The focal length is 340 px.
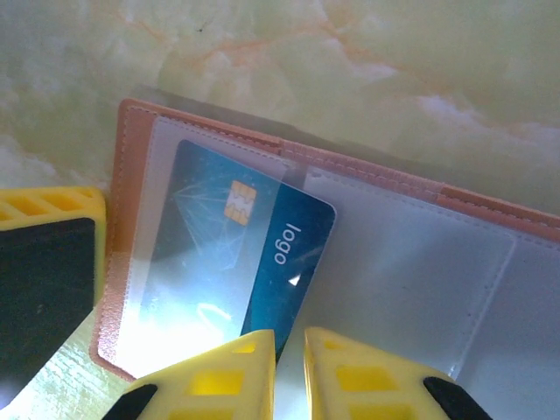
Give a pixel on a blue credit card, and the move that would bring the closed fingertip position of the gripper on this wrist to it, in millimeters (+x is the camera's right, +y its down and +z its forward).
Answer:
(263, 237), offset (-7, -28, 11)

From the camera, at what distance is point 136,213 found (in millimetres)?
123

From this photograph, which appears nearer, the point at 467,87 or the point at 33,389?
the point at 467,87

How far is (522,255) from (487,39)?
0.053 metres

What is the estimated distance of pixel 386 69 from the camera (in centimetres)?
8.9

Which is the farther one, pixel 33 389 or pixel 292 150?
pixel 33 389

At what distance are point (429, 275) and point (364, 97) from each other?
0.051 m

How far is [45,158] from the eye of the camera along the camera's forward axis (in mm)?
140

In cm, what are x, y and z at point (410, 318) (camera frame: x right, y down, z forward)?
(3.6, 3.0, 9.5)

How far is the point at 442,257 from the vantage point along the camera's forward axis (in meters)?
0.090

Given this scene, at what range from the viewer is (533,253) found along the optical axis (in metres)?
0.082

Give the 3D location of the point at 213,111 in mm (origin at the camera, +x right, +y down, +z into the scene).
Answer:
(-22, -32, 109)

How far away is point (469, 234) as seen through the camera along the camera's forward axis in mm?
87

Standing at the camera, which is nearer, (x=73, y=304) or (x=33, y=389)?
(x=73, y=304)

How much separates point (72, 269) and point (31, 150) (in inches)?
3.09

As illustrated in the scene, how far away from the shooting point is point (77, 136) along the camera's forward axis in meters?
0.132

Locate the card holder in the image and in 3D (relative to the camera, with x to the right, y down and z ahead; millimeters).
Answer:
[420, 254], at (37, 12, 92)

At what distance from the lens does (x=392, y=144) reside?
0.091 metres

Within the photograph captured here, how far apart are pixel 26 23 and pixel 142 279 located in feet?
0.365
